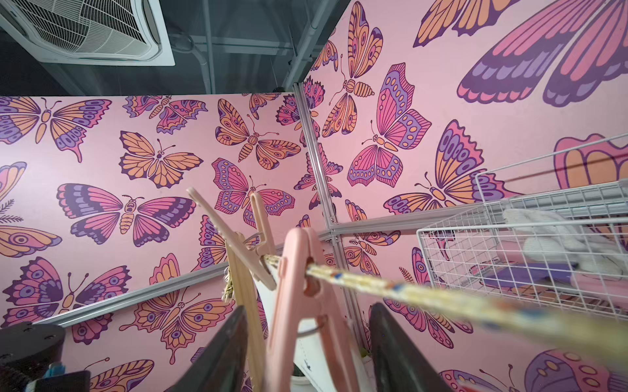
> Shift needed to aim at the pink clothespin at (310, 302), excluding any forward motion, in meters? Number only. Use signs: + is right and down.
[+0.000, -0.021]
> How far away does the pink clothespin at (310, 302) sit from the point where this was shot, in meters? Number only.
0.078
